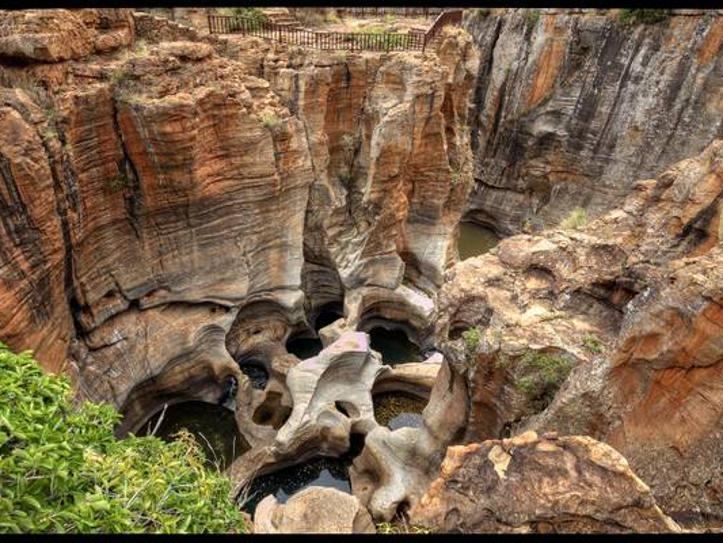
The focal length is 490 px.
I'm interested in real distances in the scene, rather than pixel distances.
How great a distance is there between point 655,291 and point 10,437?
7006 mm

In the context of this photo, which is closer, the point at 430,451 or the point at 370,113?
the point at 430,451

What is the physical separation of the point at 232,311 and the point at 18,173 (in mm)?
6055

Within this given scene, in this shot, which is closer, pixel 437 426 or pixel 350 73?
pixel 437 426

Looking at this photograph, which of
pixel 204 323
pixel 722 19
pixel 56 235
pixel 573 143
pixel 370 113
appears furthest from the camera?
pixel 573 143

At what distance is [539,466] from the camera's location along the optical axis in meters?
4.39

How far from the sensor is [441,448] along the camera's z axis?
997cm

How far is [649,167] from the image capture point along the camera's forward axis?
20.2 m

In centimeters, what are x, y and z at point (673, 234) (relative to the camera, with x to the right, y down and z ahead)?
(513, -61, 824)

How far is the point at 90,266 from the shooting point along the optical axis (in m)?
10.2

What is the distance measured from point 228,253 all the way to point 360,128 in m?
5.75

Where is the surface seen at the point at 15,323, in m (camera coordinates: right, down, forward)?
(-5.78, 0.87, 8.04)

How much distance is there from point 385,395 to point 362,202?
19.0ft

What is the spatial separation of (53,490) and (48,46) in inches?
333

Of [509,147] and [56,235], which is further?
[509,147]

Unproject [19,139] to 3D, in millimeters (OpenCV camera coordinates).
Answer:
(-5628, -2177, 7924)

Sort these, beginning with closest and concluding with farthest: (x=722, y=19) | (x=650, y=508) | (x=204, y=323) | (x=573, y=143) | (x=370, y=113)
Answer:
1. (x=650, y=508)
2. (x=204, y=323)
3. (x=370, y=113)
4. (x=722, y=19)
5. (x=573, y=143)

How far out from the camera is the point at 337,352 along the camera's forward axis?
40.2 feet

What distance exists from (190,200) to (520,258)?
7.23 metres

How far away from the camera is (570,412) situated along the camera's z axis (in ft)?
21.6

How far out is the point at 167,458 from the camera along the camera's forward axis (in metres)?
4.70

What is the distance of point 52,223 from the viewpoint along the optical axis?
857 cm

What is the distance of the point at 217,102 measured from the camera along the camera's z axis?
34.9 feet
